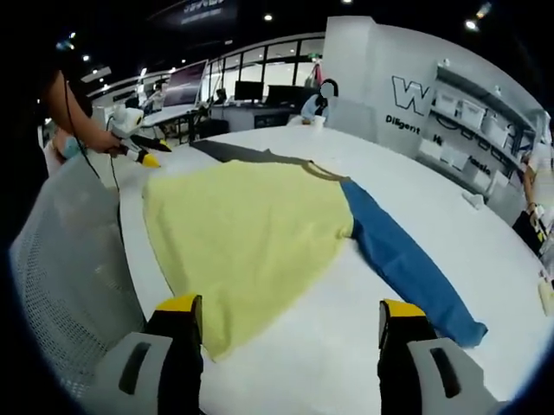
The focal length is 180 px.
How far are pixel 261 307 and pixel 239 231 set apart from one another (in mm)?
119

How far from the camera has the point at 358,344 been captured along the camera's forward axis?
142 millimetres

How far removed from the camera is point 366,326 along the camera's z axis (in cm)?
15.8

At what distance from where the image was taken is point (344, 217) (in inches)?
11.32

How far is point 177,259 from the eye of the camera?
0.651 feet

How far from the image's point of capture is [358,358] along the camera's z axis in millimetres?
129

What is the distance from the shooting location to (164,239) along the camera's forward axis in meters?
0.222

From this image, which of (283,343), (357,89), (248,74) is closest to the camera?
(283,343)

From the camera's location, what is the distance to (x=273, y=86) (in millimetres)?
3225

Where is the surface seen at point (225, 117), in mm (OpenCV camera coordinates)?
(-923, -1475, 2332)

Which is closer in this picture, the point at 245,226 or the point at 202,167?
the point at 245,226

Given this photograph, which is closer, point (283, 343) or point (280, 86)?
point (283, 343)

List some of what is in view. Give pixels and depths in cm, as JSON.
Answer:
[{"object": "blue sleeve", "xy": [408, 264], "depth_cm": 22.8}]

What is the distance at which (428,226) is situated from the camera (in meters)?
0.322

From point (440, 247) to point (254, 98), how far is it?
3.246 m

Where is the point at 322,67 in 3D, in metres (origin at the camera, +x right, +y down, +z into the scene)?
(0.536, -2.280, 2.092)

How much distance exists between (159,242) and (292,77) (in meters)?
4.195

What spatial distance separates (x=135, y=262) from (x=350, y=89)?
2.929 metres
